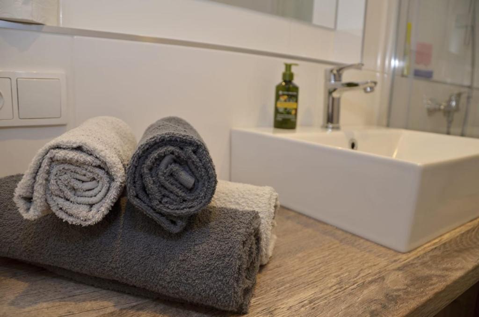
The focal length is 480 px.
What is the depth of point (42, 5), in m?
0.833
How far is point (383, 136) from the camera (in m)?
1.274
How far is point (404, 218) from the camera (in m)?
0.815
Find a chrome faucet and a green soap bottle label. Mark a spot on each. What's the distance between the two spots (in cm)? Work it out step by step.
Chrome faucet: at (338, 91), depth ≈ 122.9 cm
Green soap bottle label: at (286, 106), depth ≈ 112.9 cm
Difference in the image plane ≈ 15.1 cm
Depth difference = 122.9 − 112.9 = 10.0 cm
Total distance = √(difference in the image plane² + depth difference²) = √(15.1² + 10.0²) = 18.1 cm
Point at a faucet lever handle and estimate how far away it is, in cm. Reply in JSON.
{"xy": [341, 70], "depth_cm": 122.1}
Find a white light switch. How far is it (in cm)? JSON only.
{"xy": [39, 98], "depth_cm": 86.5}
